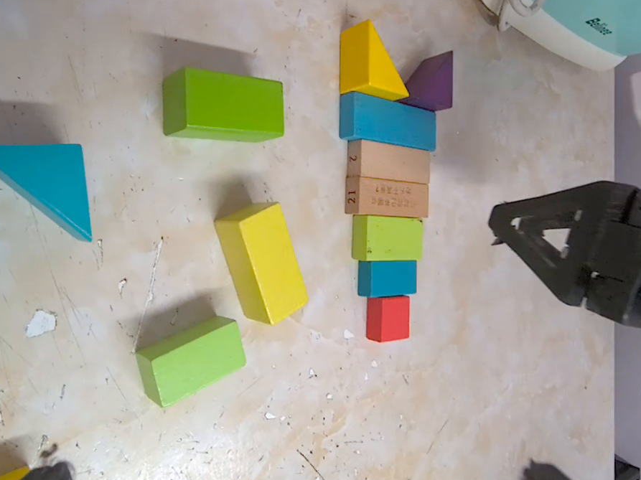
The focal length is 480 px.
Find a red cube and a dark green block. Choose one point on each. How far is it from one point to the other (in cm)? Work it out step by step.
Red cube: at (389, 310), depth ≈ 34.8 cm
Dark green block: at (212, 104), depth ≈ 24.8 cm
Gap across the image ≈ 16.2 cm
Depth gap = 34.8 - 24.8 = 10.0 cm
Straight-line distance = √(gap across the image² + depth gap²) = √(16.2² + 10.0²) = 19.0 cm
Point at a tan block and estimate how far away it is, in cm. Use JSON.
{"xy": [375, 196], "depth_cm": 34.0}
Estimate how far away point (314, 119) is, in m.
0.327
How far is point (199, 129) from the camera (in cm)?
24.8
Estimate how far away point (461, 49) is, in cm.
42.9
